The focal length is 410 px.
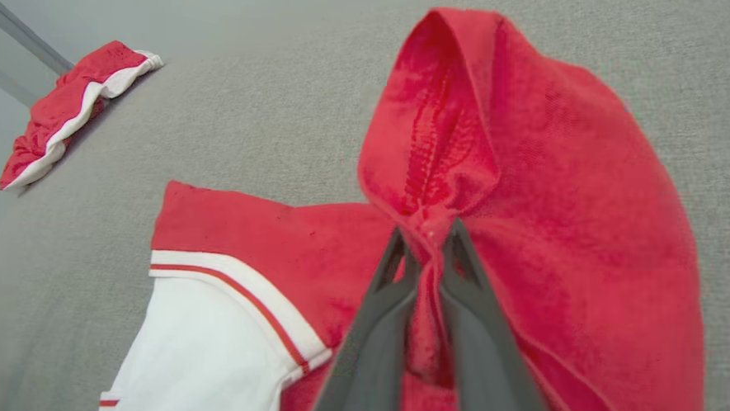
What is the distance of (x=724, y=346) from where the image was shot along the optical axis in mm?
140

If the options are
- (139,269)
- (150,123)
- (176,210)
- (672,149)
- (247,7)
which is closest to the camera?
(672,149)

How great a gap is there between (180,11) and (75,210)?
2.090 feet

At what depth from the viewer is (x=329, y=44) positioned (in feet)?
1.26

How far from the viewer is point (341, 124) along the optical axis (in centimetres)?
30.3

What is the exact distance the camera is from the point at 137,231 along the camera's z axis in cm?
34.6

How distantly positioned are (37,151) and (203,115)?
0.28 metres

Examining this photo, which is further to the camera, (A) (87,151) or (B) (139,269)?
(A) (87,151)

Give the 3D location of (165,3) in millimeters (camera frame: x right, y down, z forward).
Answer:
(-415, -422, 880)

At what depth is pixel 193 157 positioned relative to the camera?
36.8 centimetres

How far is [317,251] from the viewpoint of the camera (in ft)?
0.75

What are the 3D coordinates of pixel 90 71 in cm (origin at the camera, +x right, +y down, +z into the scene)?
(-35.3, -17.4, 55.5)

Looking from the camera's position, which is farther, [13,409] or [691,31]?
[13,409]

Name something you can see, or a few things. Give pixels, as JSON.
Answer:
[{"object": "pinched red cloth", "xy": [537, 174]}]

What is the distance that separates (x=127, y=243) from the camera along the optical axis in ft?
1.13

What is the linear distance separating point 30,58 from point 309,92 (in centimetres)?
113.0

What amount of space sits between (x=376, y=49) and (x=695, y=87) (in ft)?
0.75

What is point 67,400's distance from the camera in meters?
0.30
